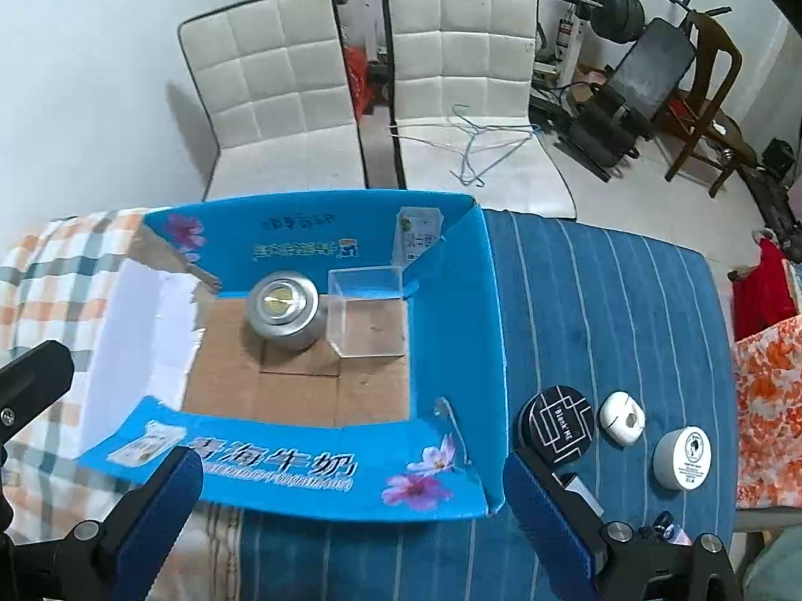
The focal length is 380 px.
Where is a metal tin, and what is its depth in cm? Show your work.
Pixel: (285, 305)
Opposite edges: (262, 278), (310, 344)
Span in pixels = √((310 − 262)² + (344 − 278)²) = 82 px
True span ≈ 7.9 cm
Depth = focal length × true span ÷ span in pixels = 380 × 7.9 ÷ 82 = 36.6 cm
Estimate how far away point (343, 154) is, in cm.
86.7
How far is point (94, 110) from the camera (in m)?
0.584
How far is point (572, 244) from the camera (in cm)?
38.3
